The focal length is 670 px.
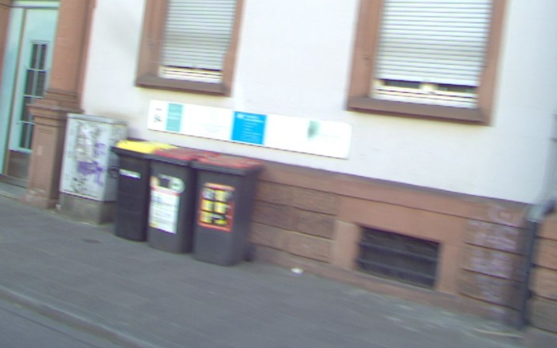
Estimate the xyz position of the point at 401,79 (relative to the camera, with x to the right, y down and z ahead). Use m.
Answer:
(1.26, -0.94, 6.89)

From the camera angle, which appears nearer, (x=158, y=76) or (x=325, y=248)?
(x=325, y=248)

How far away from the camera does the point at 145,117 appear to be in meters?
8.48

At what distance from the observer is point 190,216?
23.7ft

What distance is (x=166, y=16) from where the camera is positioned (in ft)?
28.1

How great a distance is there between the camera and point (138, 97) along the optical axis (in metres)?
8.50

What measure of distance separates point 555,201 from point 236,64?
12.3 ft

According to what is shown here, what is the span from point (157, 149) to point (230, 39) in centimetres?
156

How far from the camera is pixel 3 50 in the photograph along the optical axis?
1023 cm

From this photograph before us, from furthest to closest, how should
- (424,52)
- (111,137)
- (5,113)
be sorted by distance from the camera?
(5,113)
(111,137)
(424,52)

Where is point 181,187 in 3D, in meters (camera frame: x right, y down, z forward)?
(-1.01, 0.13, 7.11)

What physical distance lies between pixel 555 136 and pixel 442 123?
1025 mm

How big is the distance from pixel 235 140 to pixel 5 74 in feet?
15.0

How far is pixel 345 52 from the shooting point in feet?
22.9

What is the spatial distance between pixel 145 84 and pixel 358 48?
2861mm

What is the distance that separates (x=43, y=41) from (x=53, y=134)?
1764 millimetres

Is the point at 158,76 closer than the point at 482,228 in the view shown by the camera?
No

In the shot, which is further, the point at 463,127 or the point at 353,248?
the point at 353,248

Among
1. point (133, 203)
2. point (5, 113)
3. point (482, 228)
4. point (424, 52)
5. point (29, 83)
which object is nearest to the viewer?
point (482, 228)

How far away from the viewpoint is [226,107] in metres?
7.77

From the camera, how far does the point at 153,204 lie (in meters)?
7.31

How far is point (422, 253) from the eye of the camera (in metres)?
6.62

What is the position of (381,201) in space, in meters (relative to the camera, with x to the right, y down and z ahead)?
(1.01, 0.26, 6.66)
